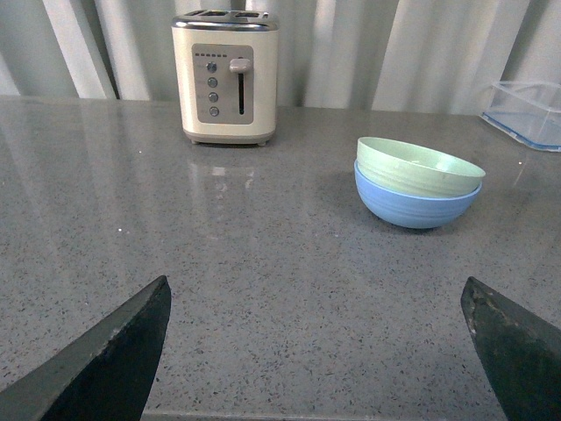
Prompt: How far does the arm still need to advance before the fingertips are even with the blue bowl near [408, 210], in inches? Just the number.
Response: 9

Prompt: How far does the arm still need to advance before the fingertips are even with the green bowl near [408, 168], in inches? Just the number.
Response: 9

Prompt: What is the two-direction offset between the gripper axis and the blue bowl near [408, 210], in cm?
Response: 12 to the right; 10 down

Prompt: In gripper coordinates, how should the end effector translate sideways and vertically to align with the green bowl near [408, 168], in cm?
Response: 11 to the right; 6 down

